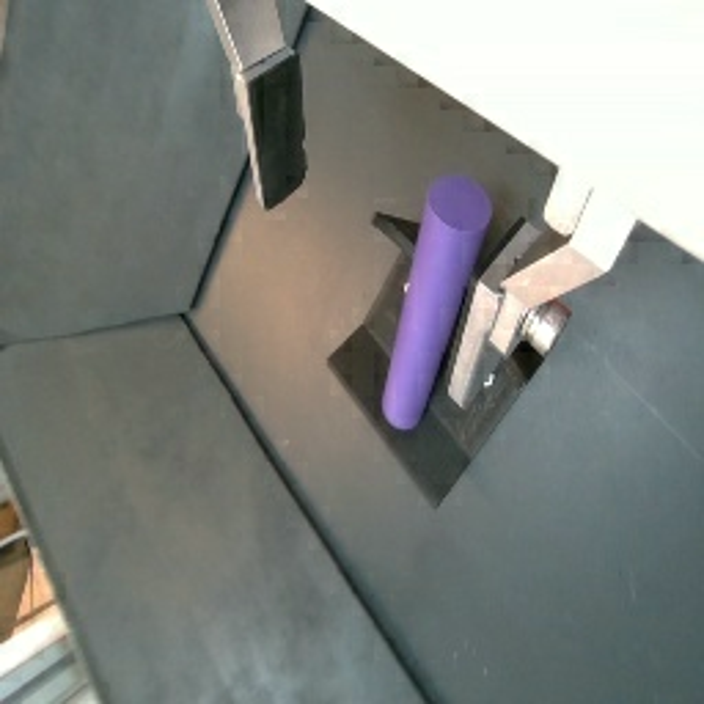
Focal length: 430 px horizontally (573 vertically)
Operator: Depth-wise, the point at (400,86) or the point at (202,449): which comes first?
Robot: point at (400,86)
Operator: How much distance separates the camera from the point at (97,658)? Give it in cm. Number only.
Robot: 36.9
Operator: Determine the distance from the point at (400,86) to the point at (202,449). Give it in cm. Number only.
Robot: 31.3
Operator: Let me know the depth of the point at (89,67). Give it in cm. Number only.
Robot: 36.7
